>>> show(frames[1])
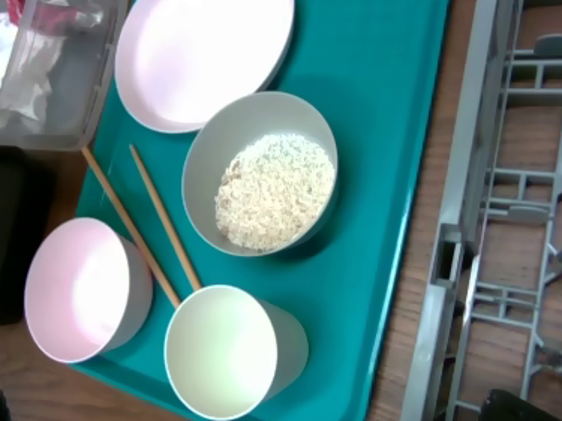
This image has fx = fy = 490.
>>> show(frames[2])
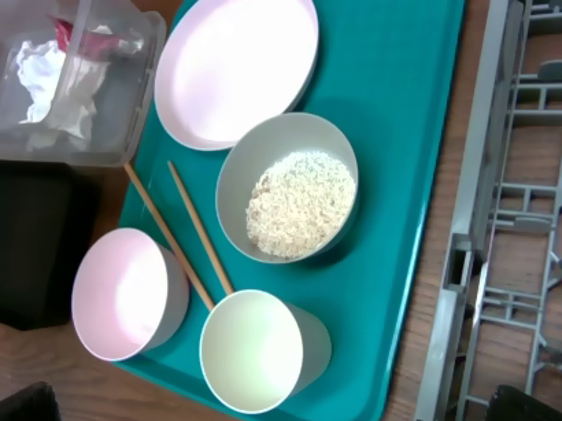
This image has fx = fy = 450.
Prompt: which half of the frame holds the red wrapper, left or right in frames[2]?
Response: left

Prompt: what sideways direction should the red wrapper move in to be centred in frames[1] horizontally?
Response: right

